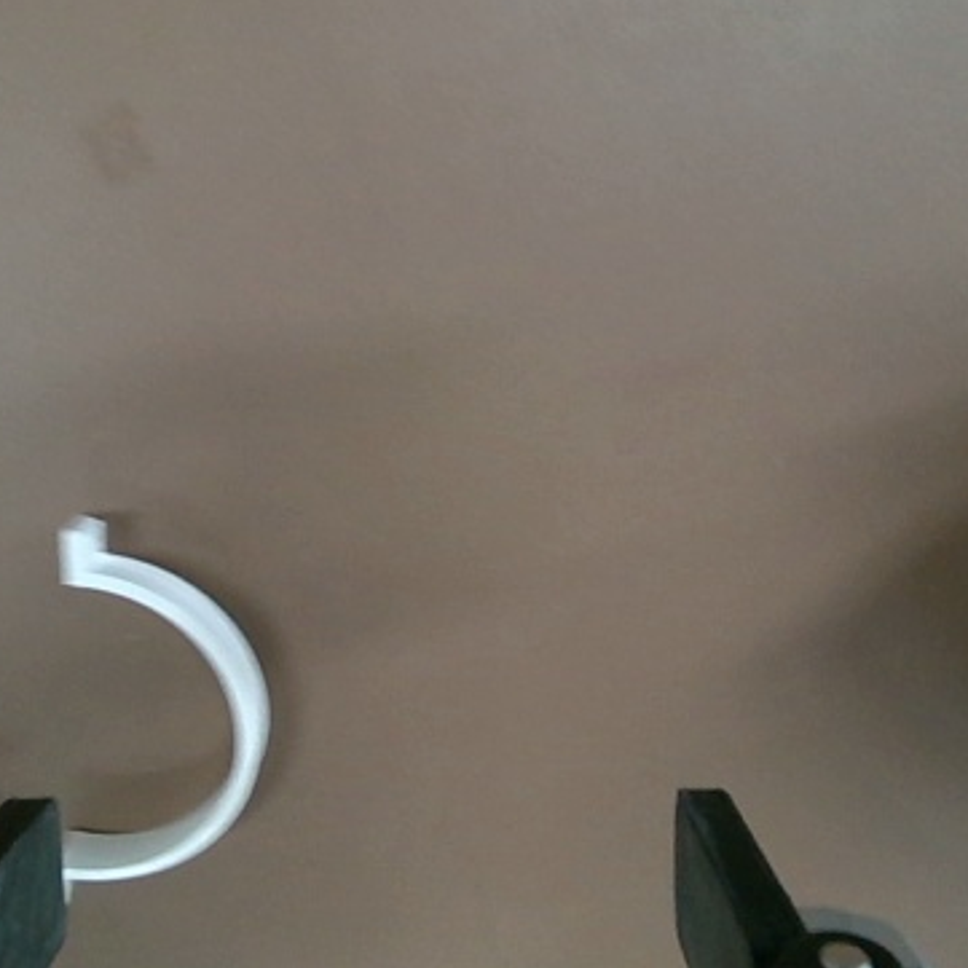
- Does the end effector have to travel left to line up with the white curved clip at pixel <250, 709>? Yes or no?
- yes
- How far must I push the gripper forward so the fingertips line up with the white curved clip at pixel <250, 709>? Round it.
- about 12 in
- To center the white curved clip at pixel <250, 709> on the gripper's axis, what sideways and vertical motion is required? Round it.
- 3 in to the left / 4 in down
